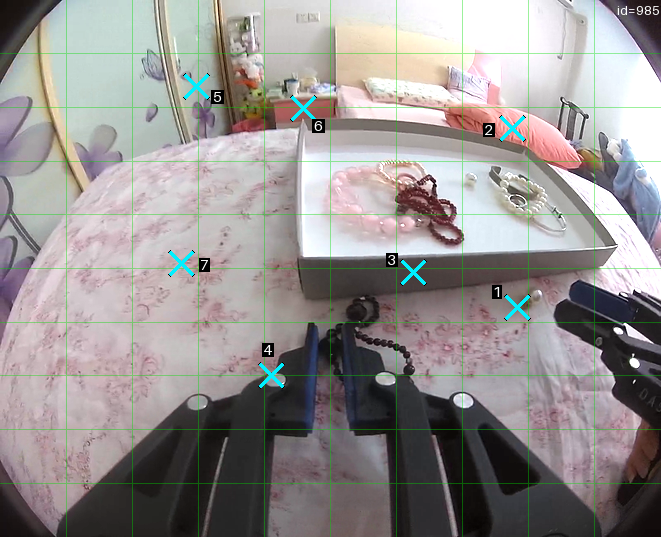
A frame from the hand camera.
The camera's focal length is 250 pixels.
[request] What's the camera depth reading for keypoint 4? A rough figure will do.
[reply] 77 mm
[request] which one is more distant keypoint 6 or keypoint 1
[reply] keypoint 6
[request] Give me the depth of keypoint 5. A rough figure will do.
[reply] 1118 mm
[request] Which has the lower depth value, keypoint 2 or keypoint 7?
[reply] keypoint 7
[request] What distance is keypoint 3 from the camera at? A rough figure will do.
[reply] 127 mm
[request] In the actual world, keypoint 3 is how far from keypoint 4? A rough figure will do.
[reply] 87 mm
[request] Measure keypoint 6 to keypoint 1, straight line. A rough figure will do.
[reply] 1851 mm
